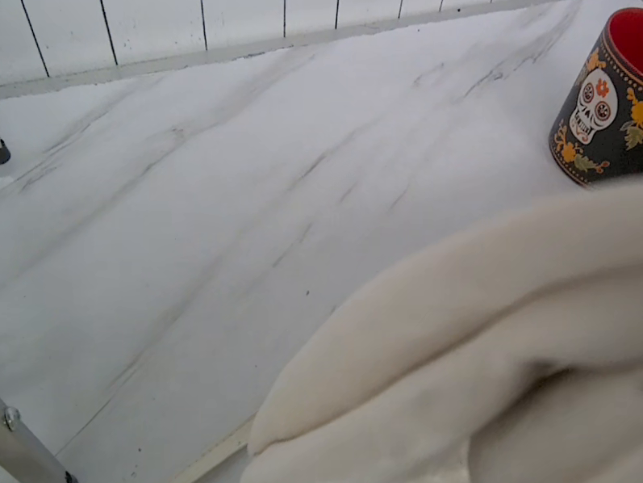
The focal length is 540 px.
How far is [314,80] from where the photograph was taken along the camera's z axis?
1.591ft

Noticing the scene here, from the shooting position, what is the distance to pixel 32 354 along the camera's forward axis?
32.4cm

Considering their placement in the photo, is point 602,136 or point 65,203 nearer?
point 65,203

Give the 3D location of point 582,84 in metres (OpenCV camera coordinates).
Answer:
(0.220, -0.123, 0.433)

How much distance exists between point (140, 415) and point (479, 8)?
1.688 feet

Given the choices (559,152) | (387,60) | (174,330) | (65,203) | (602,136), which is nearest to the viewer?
(174,330)

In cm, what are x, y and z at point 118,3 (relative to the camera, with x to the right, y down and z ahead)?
(-14.7, -16.6, 44.7)

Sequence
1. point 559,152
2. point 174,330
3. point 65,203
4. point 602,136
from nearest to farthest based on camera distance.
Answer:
1. point 174,330
2. point 65,203
3. point 602,136
4. point 559,152

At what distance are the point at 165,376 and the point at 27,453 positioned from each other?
0.287 feet

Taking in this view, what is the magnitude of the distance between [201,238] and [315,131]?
0.437 ft

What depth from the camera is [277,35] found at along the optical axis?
533 mm

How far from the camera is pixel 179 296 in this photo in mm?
355

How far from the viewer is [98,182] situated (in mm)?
395

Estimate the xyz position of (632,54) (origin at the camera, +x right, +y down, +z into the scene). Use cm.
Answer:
(27.0, -15.1, 44.2)

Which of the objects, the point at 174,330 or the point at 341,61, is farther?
the point at 341,61

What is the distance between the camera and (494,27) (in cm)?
58.0

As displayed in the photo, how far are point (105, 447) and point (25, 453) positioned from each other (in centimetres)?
6.1

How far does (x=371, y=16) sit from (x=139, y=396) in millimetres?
416

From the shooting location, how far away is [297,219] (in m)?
0.399

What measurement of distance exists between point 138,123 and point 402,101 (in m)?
0.218

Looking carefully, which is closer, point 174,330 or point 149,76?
point 174,330

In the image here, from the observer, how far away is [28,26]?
430mm

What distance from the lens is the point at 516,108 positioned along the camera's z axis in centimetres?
50.9
